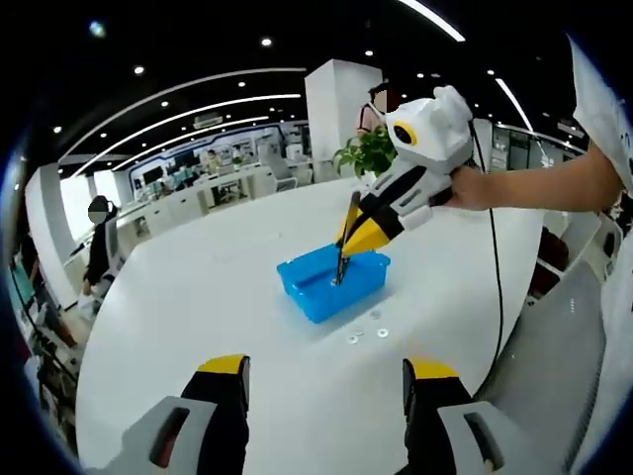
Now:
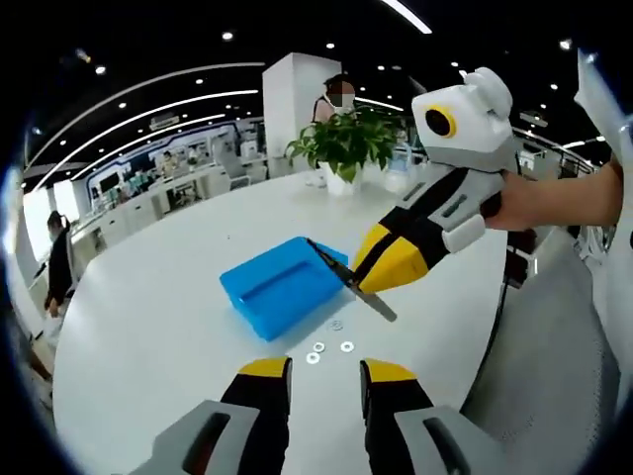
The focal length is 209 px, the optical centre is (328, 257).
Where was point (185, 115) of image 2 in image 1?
[229, 115]
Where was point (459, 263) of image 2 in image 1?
[488, 271]
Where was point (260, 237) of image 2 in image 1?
[310, 236]
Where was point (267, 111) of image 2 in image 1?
[311, 115]
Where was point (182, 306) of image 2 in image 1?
[236, 291]
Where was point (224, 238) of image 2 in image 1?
[275, 235]
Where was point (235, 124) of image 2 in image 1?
[279, 126]
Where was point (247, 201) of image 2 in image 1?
[296, 203]
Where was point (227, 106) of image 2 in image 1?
[271, 109]
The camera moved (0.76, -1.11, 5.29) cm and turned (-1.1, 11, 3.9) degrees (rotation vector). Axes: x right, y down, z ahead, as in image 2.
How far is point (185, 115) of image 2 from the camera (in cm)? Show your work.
Same point in image 1: (229, 115)
Lens distortion: too large to triangulate
Estimated depth: about 308.2 cm
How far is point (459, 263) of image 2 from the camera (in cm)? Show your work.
Same point in image 1: (488, 271)
Lens distortion: too large to triangulate
Estimated depth: about 37.5 cm
